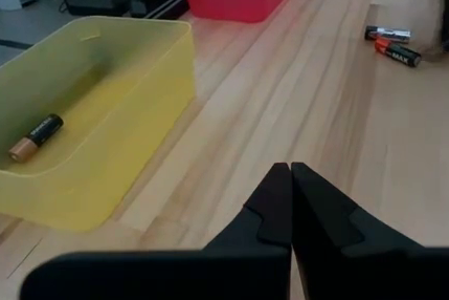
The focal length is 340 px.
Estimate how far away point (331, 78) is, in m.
0.337
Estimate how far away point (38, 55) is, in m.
0.285
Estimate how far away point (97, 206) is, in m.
0.217
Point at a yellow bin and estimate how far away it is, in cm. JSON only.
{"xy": [105, 75], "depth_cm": 35.0}
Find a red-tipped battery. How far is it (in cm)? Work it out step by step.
Location: (394, 50)
Endpoints: (375, 42), (419, 62)
Span in pixels = sqrt((419 - 375)^2 + (62 - 42)^2) = 48 px
True span ≈ 5.1 cm
Depth = focal length * true span / span in pixels = 340 * 5.1 / 48 = 36.1 cm
